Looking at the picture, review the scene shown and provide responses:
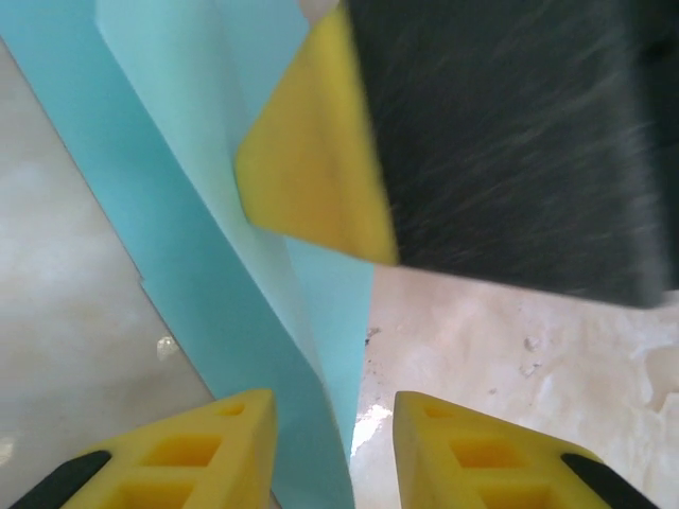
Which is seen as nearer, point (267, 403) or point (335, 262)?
point (267, 403)

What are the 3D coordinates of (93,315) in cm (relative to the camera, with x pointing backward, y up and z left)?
(-9.6, -1.3, 5.5)

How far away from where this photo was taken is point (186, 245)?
9.9 cm

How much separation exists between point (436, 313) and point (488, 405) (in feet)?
0.126

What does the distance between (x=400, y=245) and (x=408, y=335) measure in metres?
0.090

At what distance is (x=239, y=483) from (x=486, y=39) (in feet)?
0.222

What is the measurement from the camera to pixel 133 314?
0.100m

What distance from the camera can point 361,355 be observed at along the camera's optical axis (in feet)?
0.415

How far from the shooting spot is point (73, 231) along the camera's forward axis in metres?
0.098

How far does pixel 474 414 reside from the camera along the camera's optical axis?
0.257 feet

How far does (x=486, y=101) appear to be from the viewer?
0.047 m

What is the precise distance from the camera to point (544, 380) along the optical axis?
0.165m

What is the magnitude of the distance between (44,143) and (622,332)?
242mm

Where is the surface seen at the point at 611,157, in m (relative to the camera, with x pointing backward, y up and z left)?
(-0.045, 0.011, -0.030)

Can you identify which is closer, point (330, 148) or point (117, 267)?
point (330, 148)

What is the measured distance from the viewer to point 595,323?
191 mm

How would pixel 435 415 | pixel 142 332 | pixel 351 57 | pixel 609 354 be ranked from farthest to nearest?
1. pixel 609 354
2. pixel 142 332
3. pixel 435 415
4. pixel 351 57

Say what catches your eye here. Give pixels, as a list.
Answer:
- paper (212,265)
